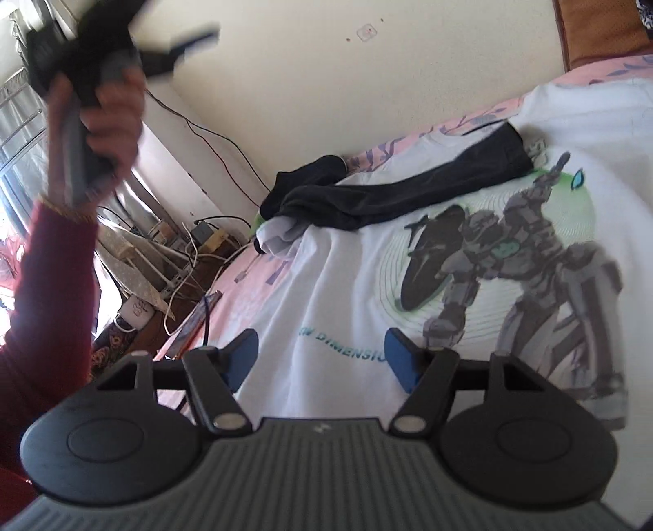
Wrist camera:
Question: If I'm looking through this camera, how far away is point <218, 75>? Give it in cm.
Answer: 59.3 centimetres.

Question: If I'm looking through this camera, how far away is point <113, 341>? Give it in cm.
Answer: 73.1 centimetres.

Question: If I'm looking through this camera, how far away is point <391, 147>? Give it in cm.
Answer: 49.2 centimetres.

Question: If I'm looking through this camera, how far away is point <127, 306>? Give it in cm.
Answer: 69.3 centimetres.

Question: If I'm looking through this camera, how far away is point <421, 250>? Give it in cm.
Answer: 21.3 centimetres.

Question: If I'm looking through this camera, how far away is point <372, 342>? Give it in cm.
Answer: 17.6 centimetres.

